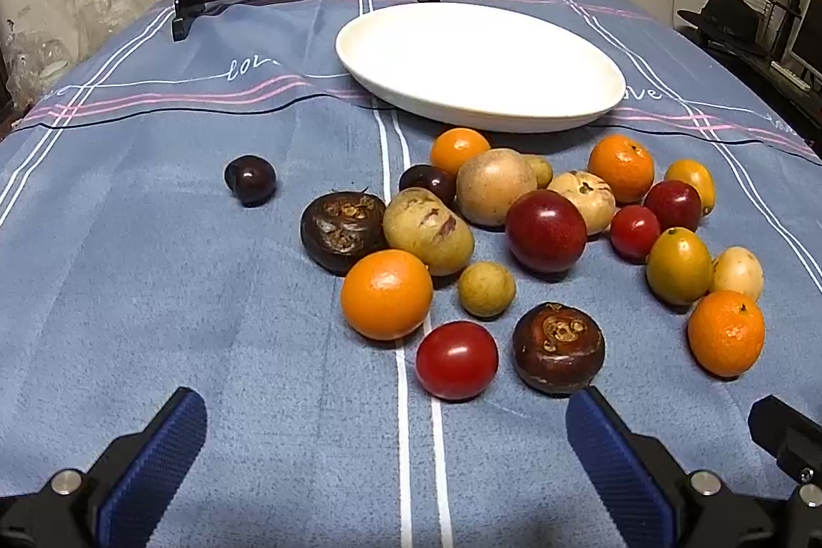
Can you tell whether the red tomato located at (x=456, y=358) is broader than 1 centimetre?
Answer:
Yes.
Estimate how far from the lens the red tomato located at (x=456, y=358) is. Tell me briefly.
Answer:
16.0 centimetres or so.
